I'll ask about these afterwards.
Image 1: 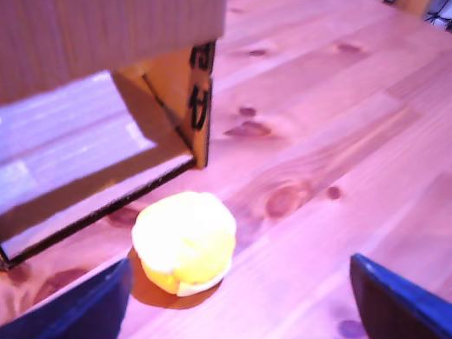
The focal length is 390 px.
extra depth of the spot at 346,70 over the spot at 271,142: 91 mm
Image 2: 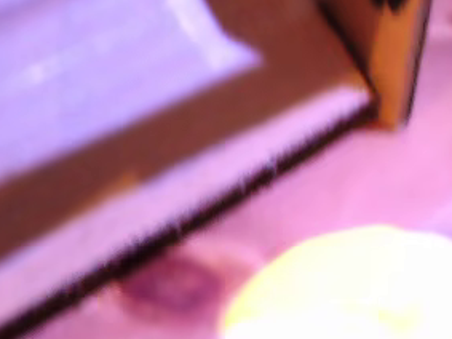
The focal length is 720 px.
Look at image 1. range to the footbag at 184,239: 202 mm
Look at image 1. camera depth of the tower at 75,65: 175 mm
